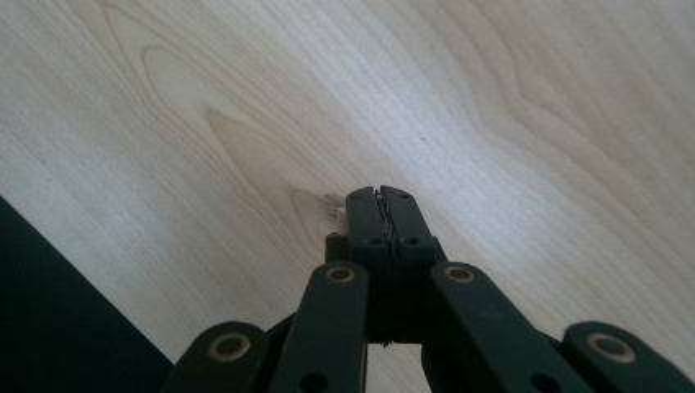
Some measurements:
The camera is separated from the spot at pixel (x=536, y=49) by 18 cm.
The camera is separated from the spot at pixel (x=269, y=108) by 18 cm.
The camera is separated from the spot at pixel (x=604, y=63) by 18 cm.
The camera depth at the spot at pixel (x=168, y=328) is 18 cm.
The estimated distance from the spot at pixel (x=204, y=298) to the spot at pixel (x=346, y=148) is 10 cm.
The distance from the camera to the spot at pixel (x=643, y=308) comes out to 19 cm.
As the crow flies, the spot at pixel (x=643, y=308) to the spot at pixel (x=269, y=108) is 23 cm.
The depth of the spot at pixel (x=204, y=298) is 18 cm.
